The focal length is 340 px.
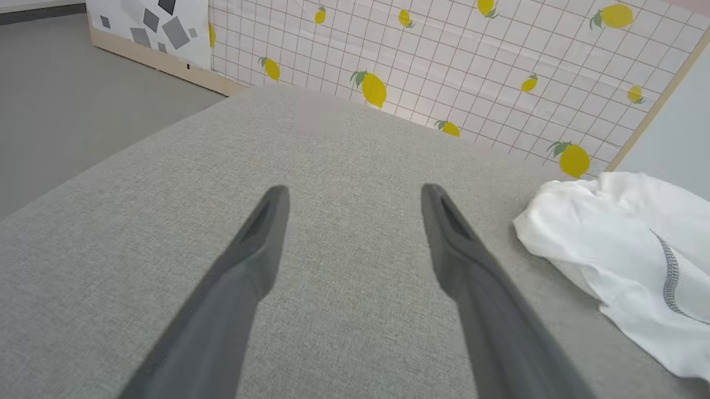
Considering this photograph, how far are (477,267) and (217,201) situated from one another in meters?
0.24

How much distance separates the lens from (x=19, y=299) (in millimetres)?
187

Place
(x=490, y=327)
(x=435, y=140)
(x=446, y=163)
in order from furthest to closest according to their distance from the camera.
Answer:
(x=435, y=140) > (x=446, y=163) > (x=490, y=327)

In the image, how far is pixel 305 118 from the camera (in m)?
0.41

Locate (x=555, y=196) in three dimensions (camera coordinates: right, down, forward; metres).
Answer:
(0.186, -0.003, 0.316)

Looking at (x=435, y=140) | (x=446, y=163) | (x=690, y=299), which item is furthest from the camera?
(x=435, y=140)

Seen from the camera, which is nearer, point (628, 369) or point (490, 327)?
point (490, 327)

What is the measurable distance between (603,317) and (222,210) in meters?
0.30

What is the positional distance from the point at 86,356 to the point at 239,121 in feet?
0.89

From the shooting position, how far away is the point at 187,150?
32.0 centimetres

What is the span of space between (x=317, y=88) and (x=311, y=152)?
735 millimetres

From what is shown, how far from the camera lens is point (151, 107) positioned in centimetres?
99.6

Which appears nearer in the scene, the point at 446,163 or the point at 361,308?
the point at 361,308

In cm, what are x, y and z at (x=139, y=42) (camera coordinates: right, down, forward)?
(-77.3, -56.2, 110.9)

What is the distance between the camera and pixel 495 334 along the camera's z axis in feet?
0.21

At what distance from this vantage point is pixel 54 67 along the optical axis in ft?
3.42

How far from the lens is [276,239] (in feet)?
0.30

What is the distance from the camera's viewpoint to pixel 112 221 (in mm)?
240

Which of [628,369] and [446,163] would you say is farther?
[446,163]

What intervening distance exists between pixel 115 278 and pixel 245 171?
135 millimetres

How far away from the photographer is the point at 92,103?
3.099 ft

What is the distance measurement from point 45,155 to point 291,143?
79.7cm

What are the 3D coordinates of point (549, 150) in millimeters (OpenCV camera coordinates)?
(534, -136, 922)
